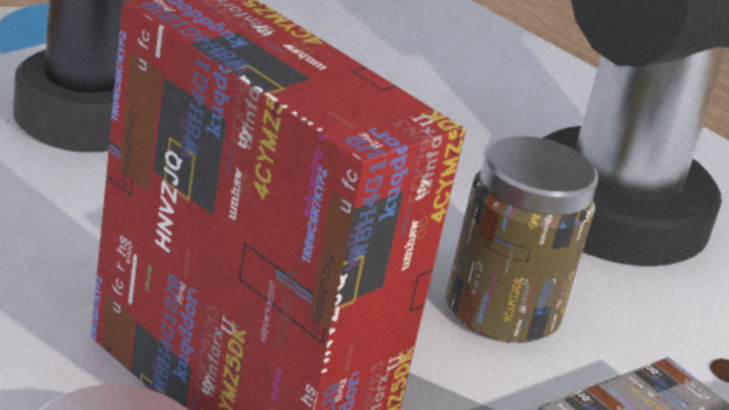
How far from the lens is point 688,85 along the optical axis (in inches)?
37.42

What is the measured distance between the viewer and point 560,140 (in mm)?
1043

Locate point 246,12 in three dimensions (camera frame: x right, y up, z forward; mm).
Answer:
(-55, 90, 739)

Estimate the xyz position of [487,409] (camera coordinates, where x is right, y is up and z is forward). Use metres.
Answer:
(0.066, -0.109, 0.832)

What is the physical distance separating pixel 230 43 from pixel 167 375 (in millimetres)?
178

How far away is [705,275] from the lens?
99.4 centimetres

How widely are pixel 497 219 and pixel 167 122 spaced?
0.211 m

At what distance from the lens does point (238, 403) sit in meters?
0.743

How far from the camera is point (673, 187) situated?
3.266 feet

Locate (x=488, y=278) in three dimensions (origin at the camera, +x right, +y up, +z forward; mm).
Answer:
(69, -41, 868)

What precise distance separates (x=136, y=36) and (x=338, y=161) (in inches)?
5.40

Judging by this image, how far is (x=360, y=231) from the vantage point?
2.162 ft

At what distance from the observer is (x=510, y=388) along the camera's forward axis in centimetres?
85.4

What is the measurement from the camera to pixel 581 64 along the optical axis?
123.8 cm

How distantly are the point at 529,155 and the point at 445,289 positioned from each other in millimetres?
107

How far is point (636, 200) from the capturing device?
99.0 cm
